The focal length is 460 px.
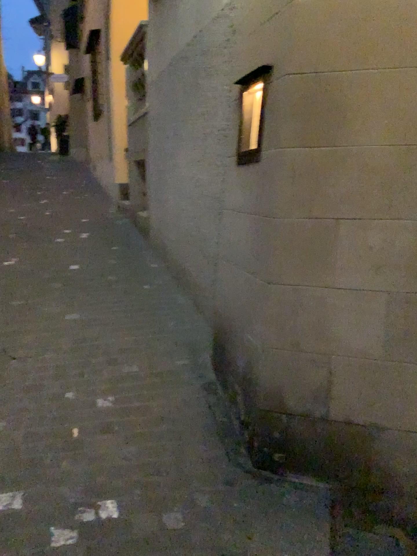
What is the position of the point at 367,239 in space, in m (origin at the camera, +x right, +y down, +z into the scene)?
(0.68, -0.14, 1.97)

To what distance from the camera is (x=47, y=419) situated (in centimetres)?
242

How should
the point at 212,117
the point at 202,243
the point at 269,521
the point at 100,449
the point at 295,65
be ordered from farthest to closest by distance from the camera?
the point at 202,243 > the point at 212,117 > the point at 100,449 > the point at 295,65 > the point at 269,521

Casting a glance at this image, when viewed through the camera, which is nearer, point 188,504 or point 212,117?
point 188,504

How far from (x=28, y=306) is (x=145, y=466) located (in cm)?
213

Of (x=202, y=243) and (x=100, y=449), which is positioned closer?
(x=100, y=449)

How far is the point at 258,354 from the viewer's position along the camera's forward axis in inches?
86.7

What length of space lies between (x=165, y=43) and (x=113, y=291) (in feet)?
7.72

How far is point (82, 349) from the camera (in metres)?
3.14

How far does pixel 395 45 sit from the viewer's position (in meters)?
1.85

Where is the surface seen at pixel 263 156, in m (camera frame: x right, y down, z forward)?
(0.25, -0.52, 2.10)

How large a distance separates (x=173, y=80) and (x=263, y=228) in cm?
242

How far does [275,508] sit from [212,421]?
632 mm

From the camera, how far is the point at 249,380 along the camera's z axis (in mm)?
2389

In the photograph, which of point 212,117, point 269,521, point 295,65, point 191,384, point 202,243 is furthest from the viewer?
point 202,243

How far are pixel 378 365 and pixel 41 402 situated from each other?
178 centimetres

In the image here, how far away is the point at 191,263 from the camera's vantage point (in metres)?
3.85

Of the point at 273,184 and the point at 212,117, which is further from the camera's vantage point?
the point at 212,117

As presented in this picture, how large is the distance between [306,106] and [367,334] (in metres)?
1.02

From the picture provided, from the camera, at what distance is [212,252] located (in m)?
3.17

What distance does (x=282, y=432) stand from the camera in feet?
7.12

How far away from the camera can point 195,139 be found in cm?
348

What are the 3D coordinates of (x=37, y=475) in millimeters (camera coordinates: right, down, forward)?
(-746, 891, 2023)
